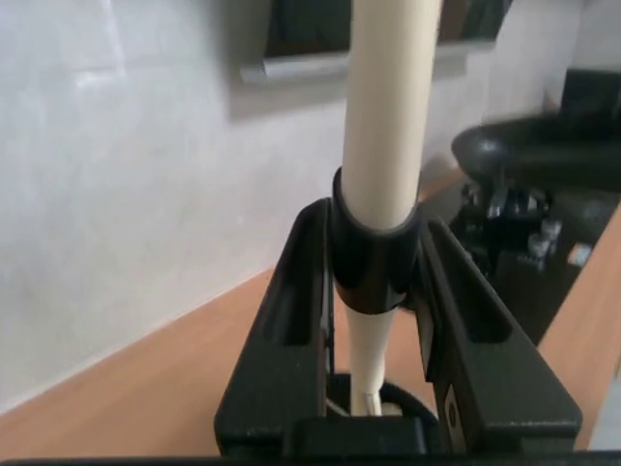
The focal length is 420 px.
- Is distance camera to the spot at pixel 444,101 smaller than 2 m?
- Yes
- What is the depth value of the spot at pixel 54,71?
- 0.524 m
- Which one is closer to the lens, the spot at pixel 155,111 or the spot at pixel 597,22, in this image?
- The spot at pixel 155,111
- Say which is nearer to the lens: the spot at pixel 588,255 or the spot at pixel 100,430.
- The spot at pixel 100,430
